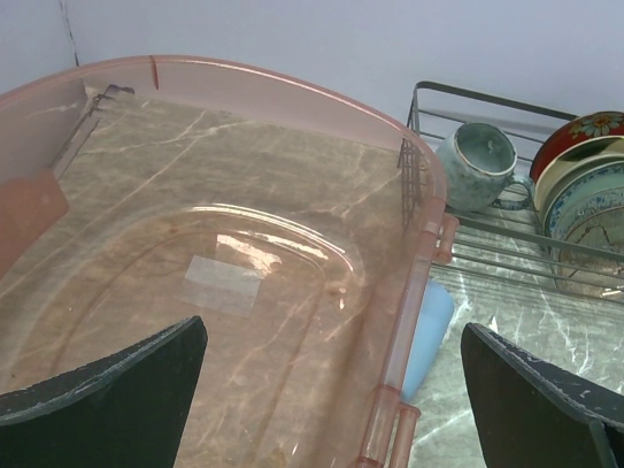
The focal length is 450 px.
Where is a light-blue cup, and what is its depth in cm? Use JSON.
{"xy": [477, 155], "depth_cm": 54.3}
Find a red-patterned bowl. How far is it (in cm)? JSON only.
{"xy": [615, 123], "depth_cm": 55.7}
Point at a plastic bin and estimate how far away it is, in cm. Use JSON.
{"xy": [160, 190], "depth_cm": 51.2}
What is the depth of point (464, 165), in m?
0.513
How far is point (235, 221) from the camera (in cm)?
51.1
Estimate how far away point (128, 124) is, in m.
0.429
